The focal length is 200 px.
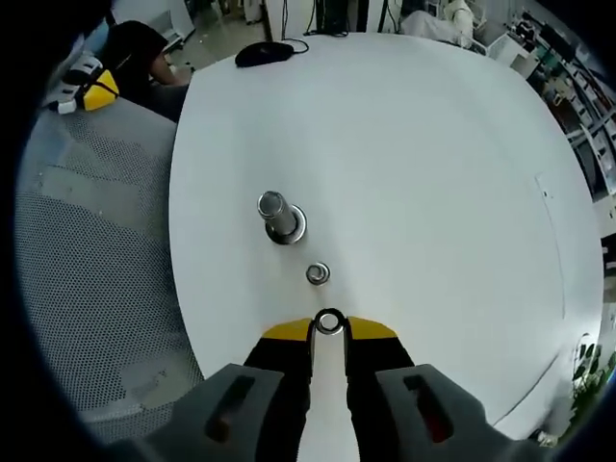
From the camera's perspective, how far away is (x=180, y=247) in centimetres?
19.2

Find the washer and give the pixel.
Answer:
(329,321)

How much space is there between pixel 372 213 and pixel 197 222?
18.9cm

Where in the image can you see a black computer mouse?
[264, 54]

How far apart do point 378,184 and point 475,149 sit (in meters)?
0.179

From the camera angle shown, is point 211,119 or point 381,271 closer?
point 381,271

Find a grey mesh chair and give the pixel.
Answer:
[87,289]

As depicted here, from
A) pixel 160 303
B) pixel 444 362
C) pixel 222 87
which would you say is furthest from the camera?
pixel 222 87

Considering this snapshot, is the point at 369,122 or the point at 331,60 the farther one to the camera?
the point at 331,60

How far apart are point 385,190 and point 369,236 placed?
0.174ft

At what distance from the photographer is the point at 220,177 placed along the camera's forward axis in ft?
0.693

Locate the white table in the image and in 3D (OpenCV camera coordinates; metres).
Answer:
(433, 192), at (0.126, -0.042, 0.198)

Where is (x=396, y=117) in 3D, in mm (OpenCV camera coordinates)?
(100, -148, 225)

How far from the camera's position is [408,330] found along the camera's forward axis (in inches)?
6.56

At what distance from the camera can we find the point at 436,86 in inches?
9.74

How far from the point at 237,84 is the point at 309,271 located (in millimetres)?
324

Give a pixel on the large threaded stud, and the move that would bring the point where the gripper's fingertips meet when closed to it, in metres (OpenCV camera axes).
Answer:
[280,217], offset (-0.038, -0.064, 0.006)

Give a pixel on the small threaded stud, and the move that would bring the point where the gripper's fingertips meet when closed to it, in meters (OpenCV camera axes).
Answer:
(318, 273), offset (-0.013, -0.016, 0.054)

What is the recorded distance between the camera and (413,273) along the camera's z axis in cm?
18.0

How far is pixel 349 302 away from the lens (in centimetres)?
17.6

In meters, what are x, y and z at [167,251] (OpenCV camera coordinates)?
(-0.202, 0.028, 0.214)

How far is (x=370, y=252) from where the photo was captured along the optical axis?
0.610ft

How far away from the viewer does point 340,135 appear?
0.219 metres
